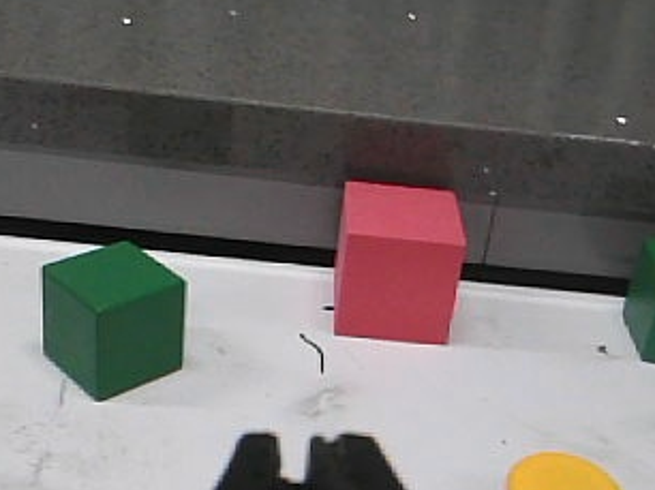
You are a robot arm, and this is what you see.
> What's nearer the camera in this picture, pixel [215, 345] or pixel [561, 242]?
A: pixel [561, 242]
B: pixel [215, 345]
B
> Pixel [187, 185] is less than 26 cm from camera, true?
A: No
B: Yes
A
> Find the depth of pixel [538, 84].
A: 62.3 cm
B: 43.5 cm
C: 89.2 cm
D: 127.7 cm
A
